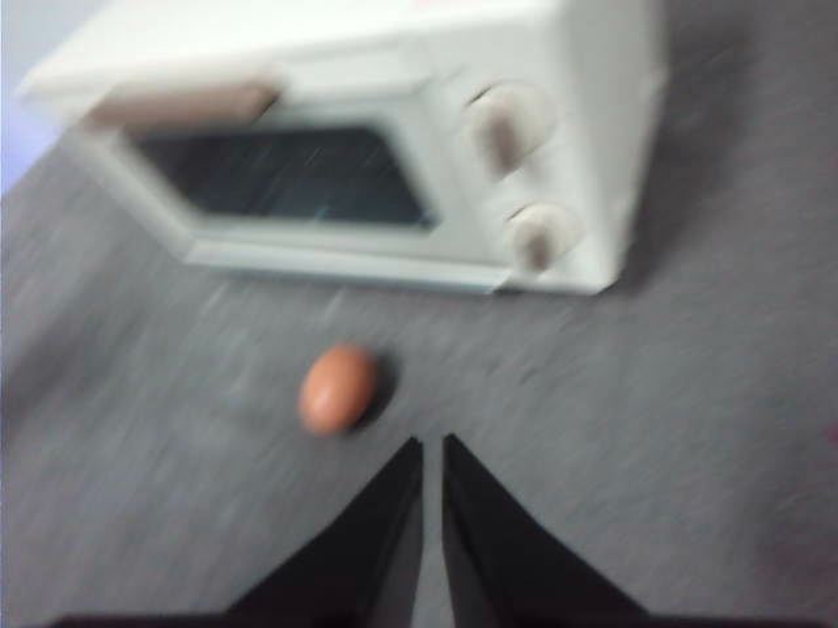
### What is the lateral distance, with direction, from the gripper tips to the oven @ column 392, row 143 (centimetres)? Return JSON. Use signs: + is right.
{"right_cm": -2.0}

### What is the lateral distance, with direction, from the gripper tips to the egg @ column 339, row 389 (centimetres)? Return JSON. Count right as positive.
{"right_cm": -5.5}

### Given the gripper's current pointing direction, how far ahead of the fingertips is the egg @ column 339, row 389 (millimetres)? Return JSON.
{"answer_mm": 214}

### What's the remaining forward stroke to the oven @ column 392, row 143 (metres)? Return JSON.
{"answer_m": 0.221}

